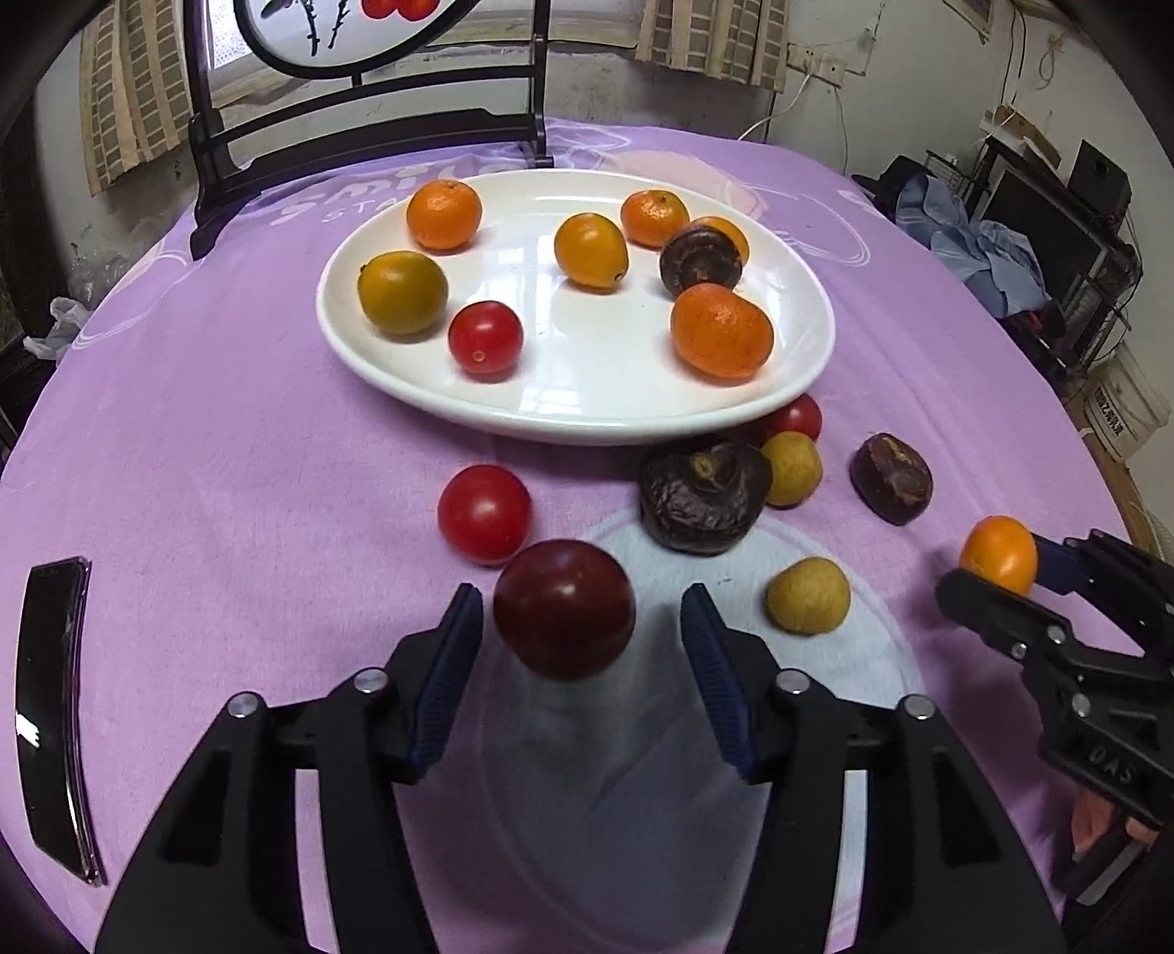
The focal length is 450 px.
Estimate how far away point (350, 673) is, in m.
0.116
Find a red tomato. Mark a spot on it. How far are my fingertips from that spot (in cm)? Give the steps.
Where the fingertips would meet: pixel (579, 601), depth ≈ 13.1 cm
Red tomato: pixel (483, 511), depth ≈ 12.5 cm
Ahead = object depth − fingertip depth = 12.5 − 13.1 = -0.6 cm
Right of the fingertips ≈ -2.7 cm
Down from the fingertips ≈ -2.7 cm
Total distance = √(ahead² + right² + down²) = √((-0.6)² + (-2.7)² + (-2.7)²) = 3.9 cm
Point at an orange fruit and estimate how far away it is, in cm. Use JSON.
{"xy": [446, 207], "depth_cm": 21.1}
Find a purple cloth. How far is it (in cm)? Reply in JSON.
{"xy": [246, 498], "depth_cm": 14.3}
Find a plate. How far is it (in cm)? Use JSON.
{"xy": [596, 376], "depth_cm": 18.2}
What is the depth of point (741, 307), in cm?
16.2
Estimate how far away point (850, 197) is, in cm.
39.0
